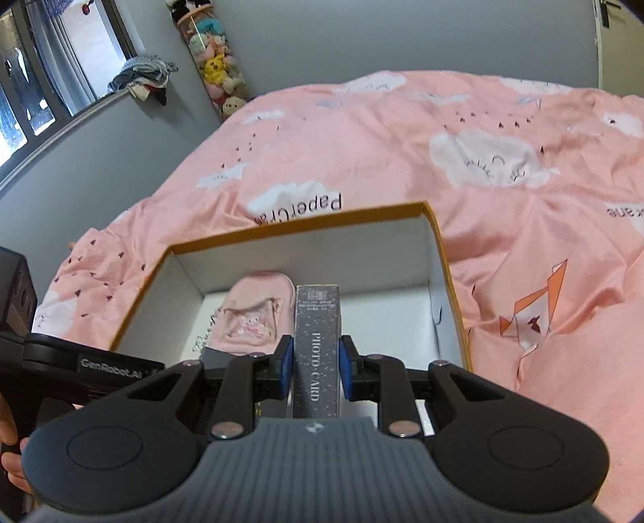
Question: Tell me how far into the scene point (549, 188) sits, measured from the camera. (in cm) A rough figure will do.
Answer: 33 centimetres

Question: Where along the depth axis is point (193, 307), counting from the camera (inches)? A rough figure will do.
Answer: 14 inches

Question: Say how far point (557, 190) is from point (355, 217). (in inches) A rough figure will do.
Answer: 13 inches

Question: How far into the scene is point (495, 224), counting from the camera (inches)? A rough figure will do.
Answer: 12 inches

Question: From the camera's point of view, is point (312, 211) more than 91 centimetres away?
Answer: no

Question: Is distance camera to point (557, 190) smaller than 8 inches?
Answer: no

